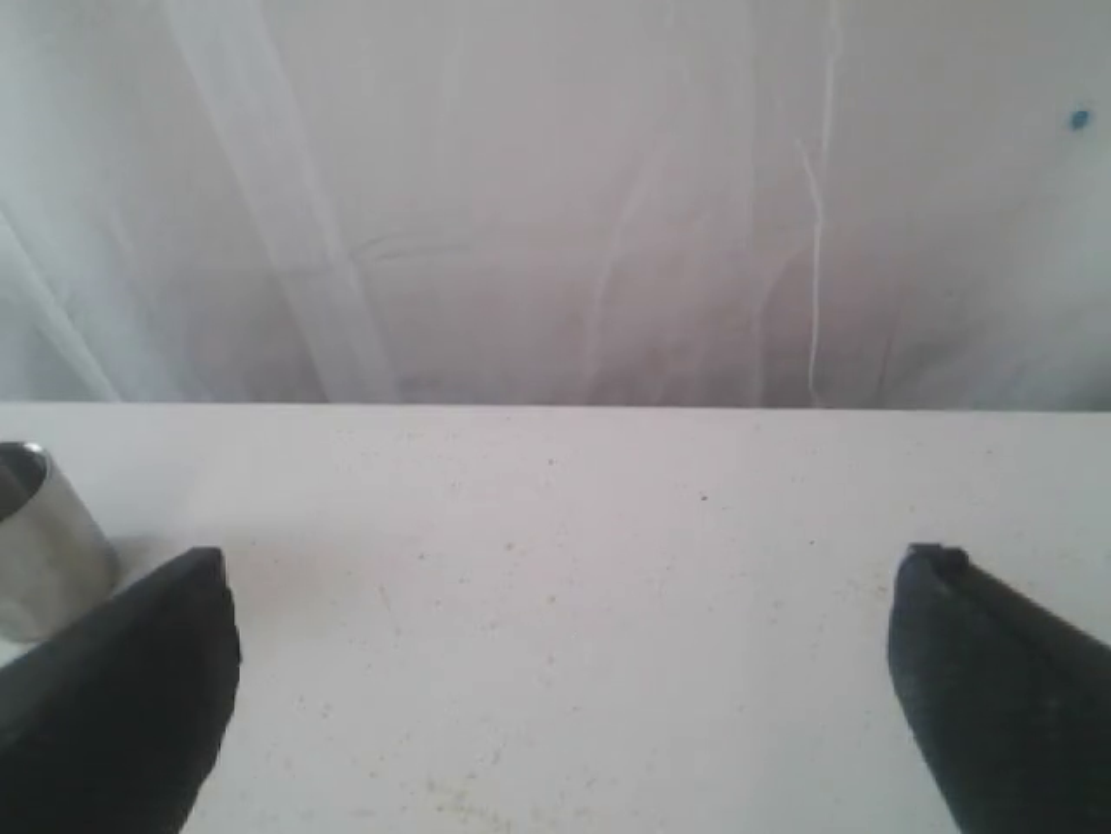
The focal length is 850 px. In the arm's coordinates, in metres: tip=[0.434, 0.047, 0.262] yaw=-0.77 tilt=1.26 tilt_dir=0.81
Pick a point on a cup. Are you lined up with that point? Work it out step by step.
Cup: pixel (59, 565)
Going straight down, the gripper lands: below the image
Offset right in the image ≈ -0.261 m
Offset up in the image ≈ 0.210 m
Image right, in the arm's axes = (cos(yaw), sin(yaw)) = (cos(-0.77), sin(-0.77)) = (0.718, -0.696)
Image up, in the arm's axes = (-sin(yaw), cos(yaw)) = (0.696, 0.718)
Move = offset right × image right + offset up × image up = -0.261 × (0.718, -0.696) + 0.210 × (0.696, 0.718) = (-0.041, 0.332) m
Goal = tip + move = (0.434, 0.047) + (-0.041, 0.332) = (0.393, 0.379) m
Distance to move = √((-0.041)² + 0.332²) = 0.335 m
Lined up (within 0.02 m)? 0.335 ≥ 0.02, so no
